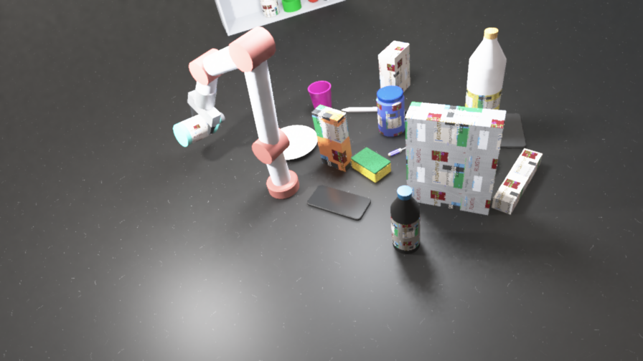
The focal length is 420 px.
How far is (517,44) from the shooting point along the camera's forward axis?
60.84 inches

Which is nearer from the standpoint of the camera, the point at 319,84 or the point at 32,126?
the point at 319,84

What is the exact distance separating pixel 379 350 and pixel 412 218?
0.271 m

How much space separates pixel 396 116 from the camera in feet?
4.025

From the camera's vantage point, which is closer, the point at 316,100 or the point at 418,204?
the point at 418,204

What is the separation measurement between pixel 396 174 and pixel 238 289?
0.515 meters

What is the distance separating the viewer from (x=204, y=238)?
1110 mm

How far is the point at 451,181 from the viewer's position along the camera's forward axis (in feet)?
3.242

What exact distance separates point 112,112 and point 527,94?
1.502m

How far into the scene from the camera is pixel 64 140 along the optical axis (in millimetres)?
1569

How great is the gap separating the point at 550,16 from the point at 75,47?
2.242m

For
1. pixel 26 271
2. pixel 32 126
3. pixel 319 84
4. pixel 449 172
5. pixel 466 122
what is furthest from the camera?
pixel 32 126

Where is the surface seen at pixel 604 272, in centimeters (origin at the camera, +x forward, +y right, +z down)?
(86.8, 58.0, 18.9)

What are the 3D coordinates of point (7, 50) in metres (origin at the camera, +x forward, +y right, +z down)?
(2.333, -1.729, -0.717)

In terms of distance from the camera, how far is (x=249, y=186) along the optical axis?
122.6 centimetres

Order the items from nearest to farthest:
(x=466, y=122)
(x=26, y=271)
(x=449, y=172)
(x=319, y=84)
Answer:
(x=466, y=122) < (x=449, y=172) < (x=26, y=271) < (x=319, y=84)

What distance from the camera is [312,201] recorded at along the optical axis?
113.1 cm

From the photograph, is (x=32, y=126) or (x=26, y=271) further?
(x=32, y=126)

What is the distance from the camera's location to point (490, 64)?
1045 mm

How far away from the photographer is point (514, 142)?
1.172 m

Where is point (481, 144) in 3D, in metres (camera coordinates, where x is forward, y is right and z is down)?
(0.882, 0.334, -0.075)

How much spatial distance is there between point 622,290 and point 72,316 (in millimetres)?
1198

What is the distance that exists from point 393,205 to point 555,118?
65.8 centimetres
